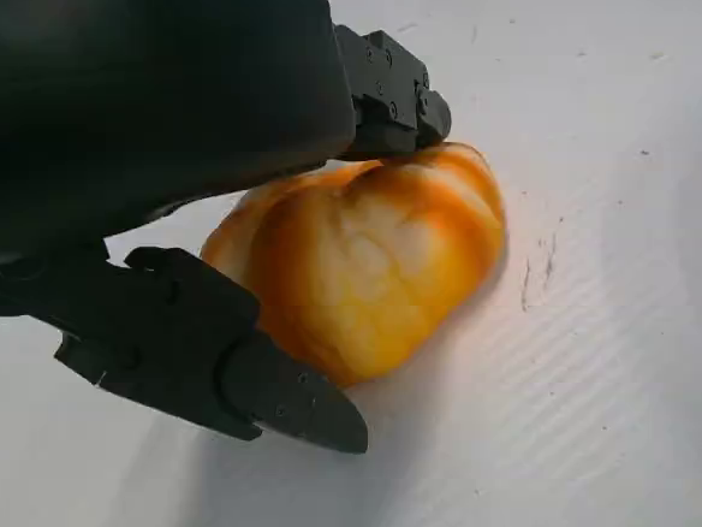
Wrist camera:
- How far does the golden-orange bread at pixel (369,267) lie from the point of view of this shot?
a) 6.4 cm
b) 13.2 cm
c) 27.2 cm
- b
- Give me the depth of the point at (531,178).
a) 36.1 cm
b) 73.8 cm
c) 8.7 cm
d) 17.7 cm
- d
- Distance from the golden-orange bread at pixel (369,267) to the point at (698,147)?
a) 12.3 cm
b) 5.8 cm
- a
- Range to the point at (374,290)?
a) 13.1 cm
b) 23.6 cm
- a
